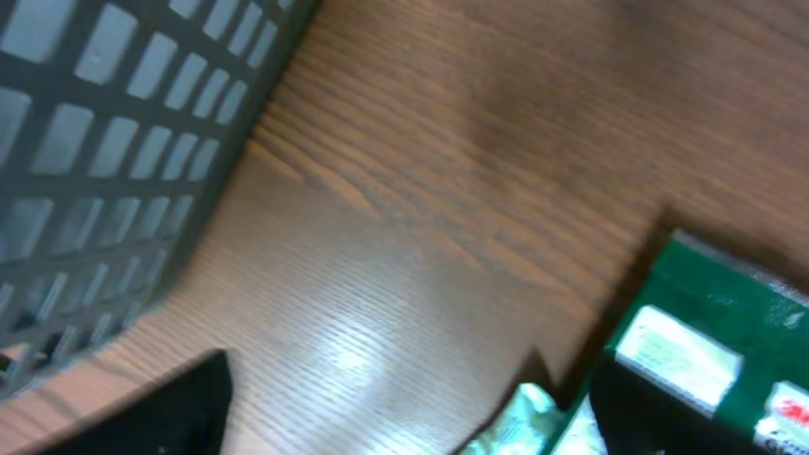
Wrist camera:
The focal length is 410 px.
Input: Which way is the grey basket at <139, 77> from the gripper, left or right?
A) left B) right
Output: A
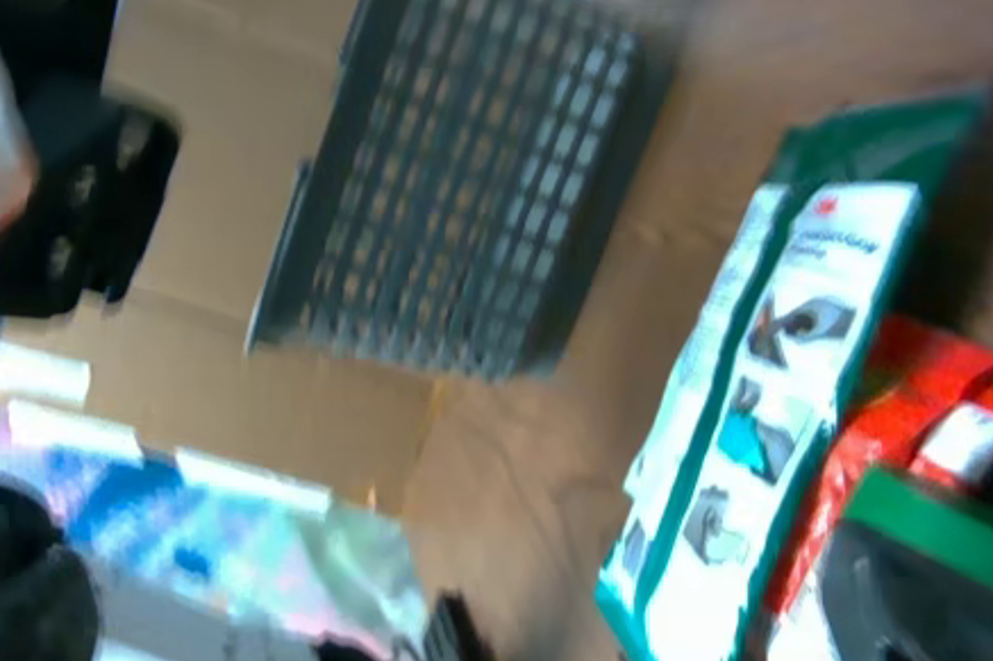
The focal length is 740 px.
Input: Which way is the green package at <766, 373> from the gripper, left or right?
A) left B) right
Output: B
